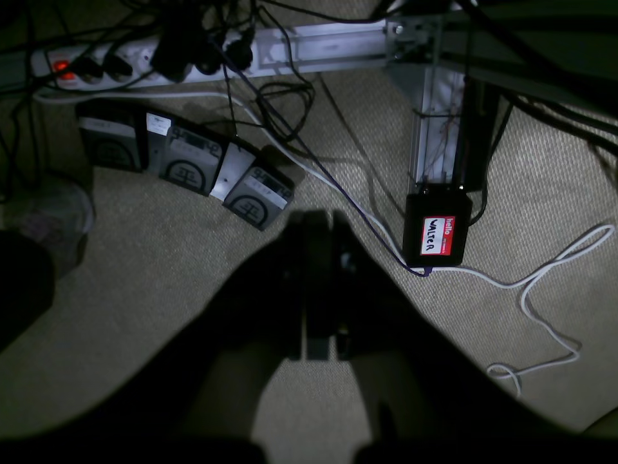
Depth-wise, how much farther is point (x=218, y=260) than point (x=420, y=38)? ~28.0 centimeters.
Distance of point (x=364, y=111) from camera < 26 centimeters? Return a boolean. False
Give me the depth of the power strip seen at (x=105, y=65). ~47.2 centimeters.
How far off is the power strip seen at (x=105, y=65) from the labelled black box seen at (x=436, y=234)? ~54.3 centimeters.
When you look at this picture and think about how far things are from the camera, which would you say is nearer, point (x=442, y=244) or point (x=221, y=216)? Point (x=442, y=244).
Tell me which of the labelled black box seen at (x=436, y=234) and point (x=477, y=327) sits nearer to the lens. The labelled black box seen at (x=436, y=234).
How far away does point (x=63, y=32) sit from the point where this was shot? ~50.9 centimeters.
